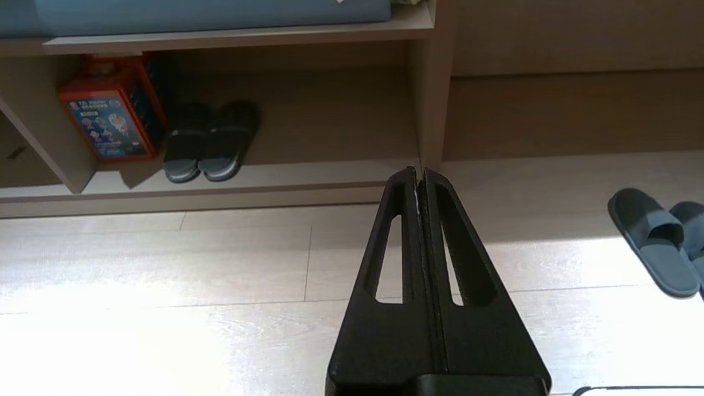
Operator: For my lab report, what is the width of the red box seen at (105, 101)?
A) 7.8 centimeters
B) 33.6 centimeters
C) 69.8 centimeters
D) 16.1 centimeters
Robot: D) 16.1 centimeters
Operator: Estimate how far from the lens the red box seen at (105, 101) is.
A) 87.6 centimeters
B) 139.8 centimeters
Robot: A) 87.6 centimeters
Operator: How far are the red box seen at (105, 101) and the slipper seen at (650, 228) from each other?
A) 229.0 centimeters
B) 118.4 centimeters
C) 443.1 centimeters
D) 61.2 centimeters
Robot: B) 118.4 centimeters
